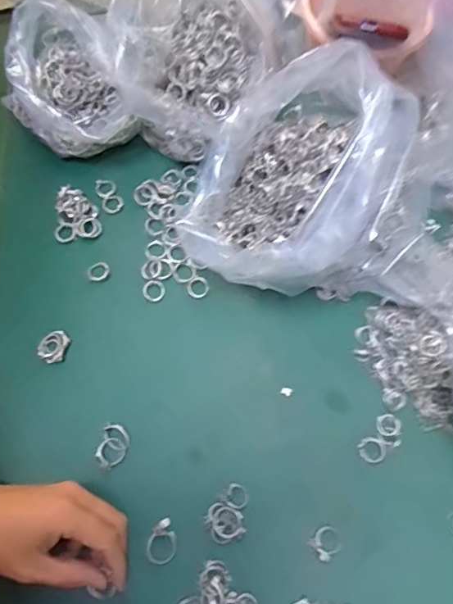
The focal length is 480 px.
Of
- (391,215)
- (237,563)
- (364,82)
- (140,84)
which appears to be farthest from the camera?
(140,84)

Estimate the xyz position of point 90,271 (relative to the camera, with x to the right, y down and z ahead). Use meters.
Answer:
(-0.136, -0.031, 0.476)

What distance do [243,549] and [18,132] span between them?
1.683 ft

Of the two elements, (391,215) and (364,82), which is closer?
(364,82)

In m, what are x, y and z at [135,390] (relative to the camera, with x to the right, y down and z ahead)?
(-0.081, 0.078, 0.435)

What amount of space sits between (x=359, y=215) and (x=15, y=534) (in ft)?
1.045

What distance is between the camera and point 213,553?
38.6 cm

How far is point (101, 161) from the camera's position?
0.532 metres

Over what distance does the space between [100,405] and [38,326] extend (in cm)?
9.5

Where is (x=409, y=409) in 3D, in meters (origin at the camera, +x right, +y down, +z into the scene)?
(0.160, 0.093, 0.435)

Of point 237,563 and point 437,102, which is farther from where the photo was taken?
point 437,102

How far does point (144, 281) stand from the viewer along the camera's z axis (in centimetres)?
47.3

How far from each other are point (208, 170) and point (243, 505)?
0.950 feet

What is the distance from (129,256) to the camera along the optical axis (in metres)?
0.483

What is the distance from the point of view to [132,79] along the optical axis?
1.522 feet

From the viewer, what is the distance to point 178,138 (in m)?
0.498

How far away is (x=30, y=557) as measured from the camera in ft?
1.102

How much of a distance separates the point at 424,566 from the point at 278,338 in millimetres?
209

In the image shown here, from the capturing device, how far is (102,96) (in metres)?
0.496

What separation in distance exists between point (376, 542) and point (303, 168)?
0.310 meters

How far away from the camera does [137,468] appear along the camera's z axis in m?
0.410

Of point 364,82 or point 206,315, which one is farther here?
point 206,315

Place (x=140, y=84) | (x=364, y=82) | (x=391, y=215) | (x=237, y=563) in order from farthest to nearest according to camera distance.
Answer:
(x=140, y=84)
(x=391, y=215)
(x=237, y=563)
(x=364, y=82)
